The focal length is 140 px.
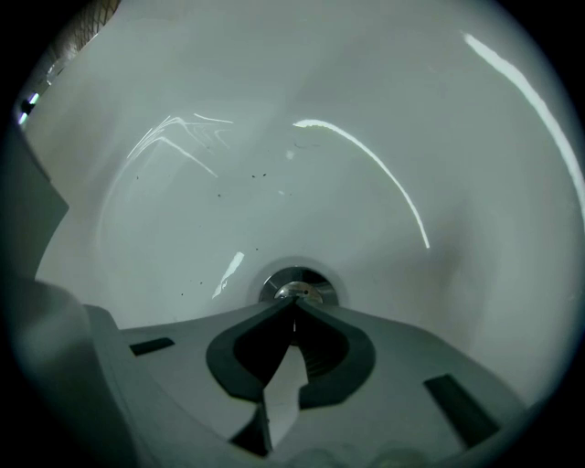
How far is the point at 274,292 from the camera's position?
0.408 ft

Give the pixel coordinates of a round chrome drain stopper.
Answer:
(297, 285)

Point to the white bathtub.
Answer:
[273, 137]

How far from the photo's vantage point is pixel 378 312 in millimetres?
114

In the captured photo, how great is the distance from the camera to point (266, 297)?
0.124m
